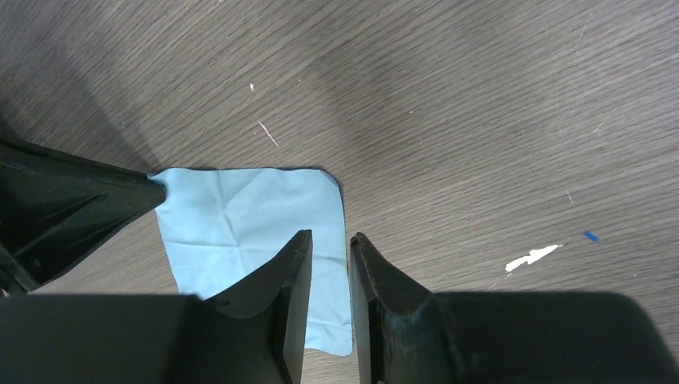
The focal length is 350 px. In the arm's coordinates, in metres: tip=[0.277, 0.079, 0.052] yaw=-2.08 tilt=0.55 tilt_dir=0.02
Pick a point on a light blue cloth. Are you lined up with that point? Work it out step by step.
Light blue cloth: pixel (232, 214)
Where the gripper would land: (353, 199)
Offset right in the picture ≈ -0.076 m
Offset up in the picture ≈ -0.018 m
Picture right, in the arm's axes = (cos(yaw), sin(yaw)) = (cos(-2.08), sin(-2.08)) = (-0.487, -0.873)
Picture up, in the arm's axes = (-sin(yaw), cos(yaw)) = (0.873, -0.487)
Move = offset right × picture right + offset up × picture up = -0.076 × (-0.487, -0.873) + (-0.018) × (0.873, -0.487) = (0.021, 0.075) m
Target = tip + move = (0.277, 0.079) + (0.021, 0.075) = (0.298, 0.154) m
Length of the move = √(0.021² + 0.075²) = 0.078 m
Lined up (within 0.02 m)? 0.078 ≥ 0.02, so no
